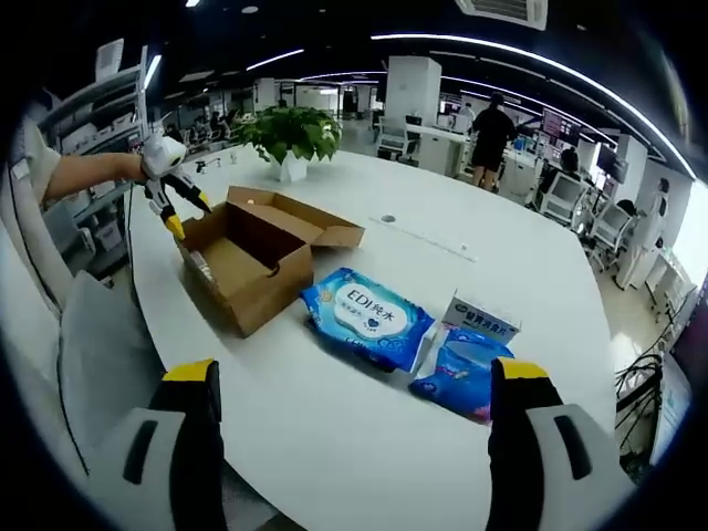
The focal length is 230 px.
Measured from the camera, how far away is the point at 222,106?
457.4 cm

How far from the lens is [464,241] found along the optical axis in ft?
1.784

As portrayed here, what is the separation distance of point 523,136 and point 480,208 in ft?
17.790

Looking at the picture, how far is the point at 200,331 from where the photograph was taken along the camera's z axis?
0.306 metres

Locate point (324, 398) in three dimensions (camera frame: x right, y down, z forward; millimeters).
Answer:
(-37, 169, 250)

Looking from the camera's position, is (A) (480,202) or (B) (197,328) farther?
(A) (480,202)

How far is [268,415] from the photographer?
0.732ft

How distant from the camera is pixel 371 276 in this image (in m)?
0.433

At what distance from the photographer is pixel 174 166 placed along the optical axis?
1.003 ft

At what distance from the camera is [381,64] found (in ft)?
14.052

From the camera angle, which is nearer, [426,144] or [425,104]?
[426,144]

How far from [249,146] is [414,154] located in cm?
247.4

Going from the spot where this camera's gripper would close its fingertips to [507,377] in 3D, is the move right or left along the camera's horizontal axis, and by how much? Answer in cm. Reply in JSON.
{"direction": "right", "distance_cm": 5.6}

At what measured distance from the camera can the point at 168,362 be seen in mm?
249

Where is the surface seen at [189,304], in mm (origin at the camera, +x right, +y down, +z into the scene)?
(-303, 79, 344)

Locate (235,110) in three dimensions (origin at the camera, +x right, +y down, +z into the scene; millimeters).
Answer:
(-3234, -4095, 4698)

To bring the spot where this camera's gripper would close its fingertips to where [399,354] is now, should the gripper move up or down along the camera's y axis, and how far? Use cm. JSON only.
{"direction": "down", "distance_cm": 5.8}

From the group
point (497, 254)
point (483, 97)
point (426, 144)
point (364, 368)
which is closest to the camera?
point (364, 368)

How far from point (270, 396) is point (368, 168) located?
3.152ft

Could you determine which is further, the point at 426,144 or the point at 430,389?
the point at 426,144

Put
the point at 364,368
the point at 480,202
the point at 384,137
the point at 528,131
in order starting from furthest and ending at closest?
the point at 528,131, the point at 384,137, the point at 480,202, the point at 364,368

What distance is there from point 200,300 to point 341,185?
603 mm

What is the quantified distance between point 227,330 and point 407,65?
6.061 m

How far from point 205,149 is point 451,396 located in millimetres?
6407

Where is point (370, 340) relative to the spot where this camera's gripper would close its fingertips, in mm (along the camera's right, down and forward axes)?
(8, 44, 155)

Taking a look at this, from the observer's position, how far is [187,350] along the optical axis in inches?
10.80

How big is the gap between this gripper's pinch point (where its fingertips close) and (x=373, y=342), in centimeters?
15.9
